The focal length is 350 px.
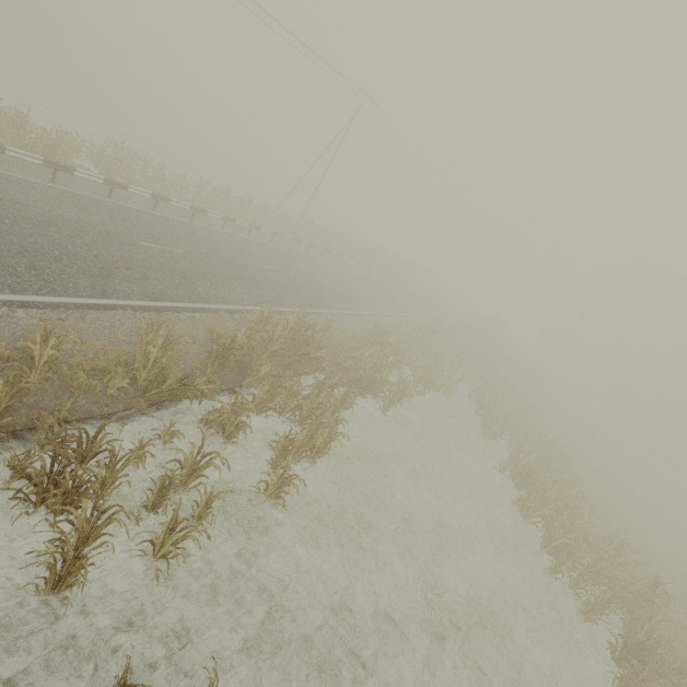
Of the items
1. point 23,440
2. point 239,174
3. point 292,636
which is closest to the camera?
point 23,440

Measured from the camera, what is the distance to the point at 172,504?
24.4ft

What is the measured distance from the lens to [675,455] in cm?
3251

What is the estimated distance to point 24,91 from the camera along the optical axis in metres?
22.5

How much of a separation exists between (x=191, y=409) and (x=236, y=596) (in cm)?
447

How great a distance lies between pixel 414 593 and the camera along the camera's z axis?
913 cm

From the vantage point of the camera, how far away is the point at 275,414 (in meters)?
10.7

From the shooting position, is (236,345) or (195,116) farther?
(195,116)

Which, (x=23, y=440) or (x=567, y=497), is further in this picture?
(x=567, y=497)

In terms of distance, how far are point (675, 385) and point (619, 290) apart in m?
13.7

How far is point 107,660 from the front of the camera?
5138 millimetres

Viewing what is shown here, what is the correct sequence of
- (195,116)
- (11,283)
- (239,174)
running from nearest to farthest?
1. (11,283)
2. (239,174)
3. (195,116)

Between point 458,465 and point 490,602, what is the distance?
19.4ft

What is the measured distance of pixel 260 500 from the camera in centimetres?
830

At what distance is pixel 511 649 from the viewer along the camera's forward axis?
9494mm

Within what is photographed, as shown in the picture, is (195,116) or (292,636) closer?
(292,636)

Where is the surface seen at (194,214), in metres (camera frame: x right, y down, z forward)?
(-7.94, -6.83, 18.52)

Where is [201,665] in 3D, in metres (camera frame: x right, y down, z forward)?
(-2.31, 5.24, 5.70)
